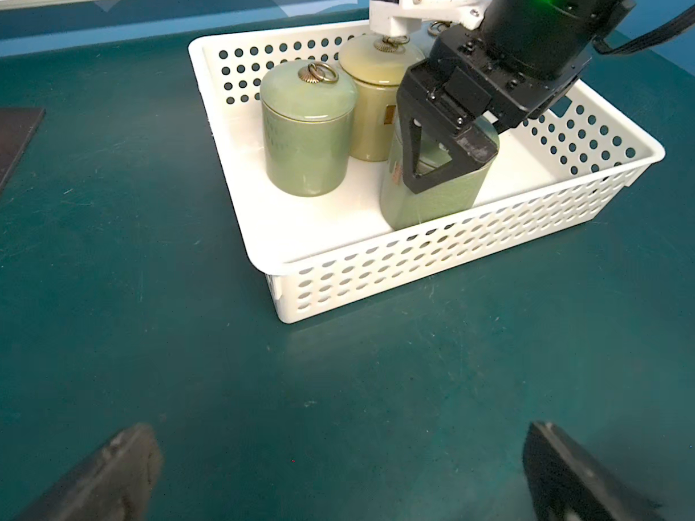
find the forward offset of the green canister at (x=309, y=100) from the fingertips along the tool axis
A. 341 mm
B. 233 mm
B.
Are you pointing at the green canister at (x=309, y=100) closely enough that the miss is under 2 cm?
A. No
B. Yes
A.
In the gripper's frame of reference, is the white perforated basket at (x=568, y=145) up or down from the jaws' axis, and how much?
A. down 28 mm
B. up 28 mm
A.
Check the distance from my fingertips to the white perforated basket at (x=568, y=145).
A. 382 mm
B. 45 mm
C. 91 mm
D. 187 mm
A.
